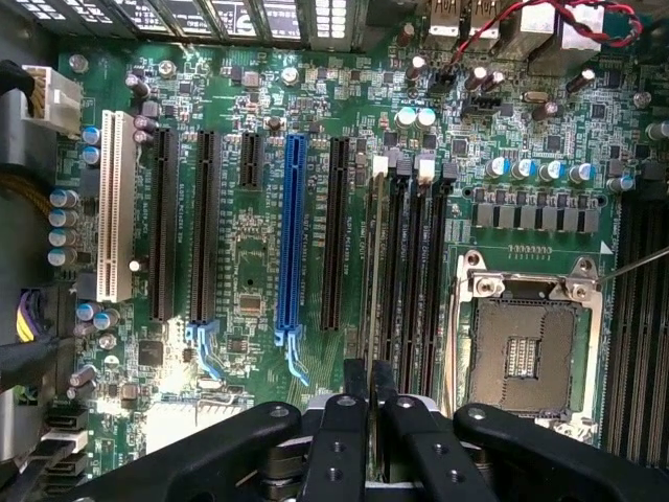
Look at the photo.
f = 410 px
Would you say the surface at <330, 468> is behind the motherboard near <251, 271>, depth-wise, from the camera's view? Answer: no
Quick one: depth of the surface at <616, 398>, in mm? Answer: That's 201 millimetres.
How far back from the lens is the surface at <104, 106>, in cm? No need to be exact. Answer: Roughly 19 centimetres from the viewpoint.
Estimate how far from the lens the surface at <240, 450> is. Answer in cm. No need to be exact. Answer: 9 centimetres.
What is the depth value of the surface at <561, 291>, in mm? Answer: It's 199 millimetres away.
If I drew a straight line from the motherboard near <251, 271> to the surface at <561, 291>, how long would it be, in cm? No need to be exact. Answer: 15 centimetres or so.
